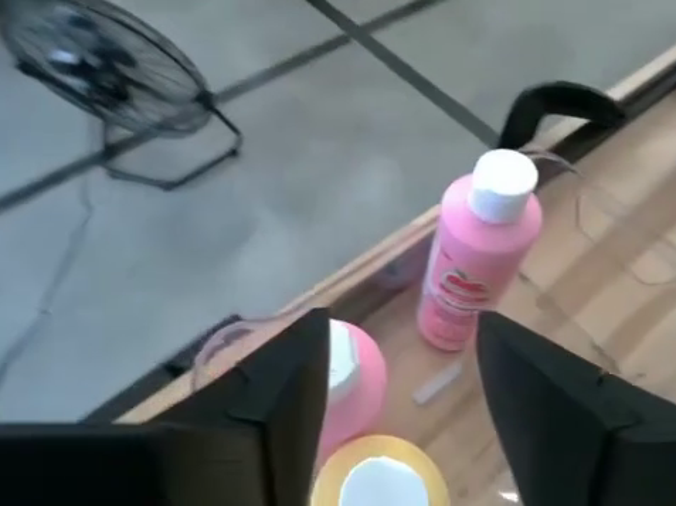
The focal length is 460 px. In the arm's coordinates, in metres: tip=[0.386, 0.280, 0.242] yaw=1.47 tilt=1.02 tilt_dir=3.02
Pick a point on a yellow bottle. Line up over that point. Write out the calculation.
Yellow bottle: at (379, 481)
Where the gripper would land: (385, 437)
Error right in the image ≈ -0.003 m
Error up in the image ≈ -0.019 m
Image right, in the arm's axes = (cos(yaw), sin(yaw)) = (cos(1.47), sin(1.47)) = (0.101, 0.995)
Image up, in the arm's axes = (-sin(yaw), cos(yaw)) = (-0.995, 0.101)
Move = error right × image right + error up × image up = -0.003 × (0.101, 0.995) + (-0.019) × (-0.995, 0.101) = (0.019, -0.005) m
New position = tip + move = (0.386, 0.280) + (0.019, -0.005) = (0.405, 0.275) m
Distance to move = √(0.019² + (-0.005)²) = 0.01965 m
Already lined up (within 0.02 m)? 0.01965 < 0.02, so yes
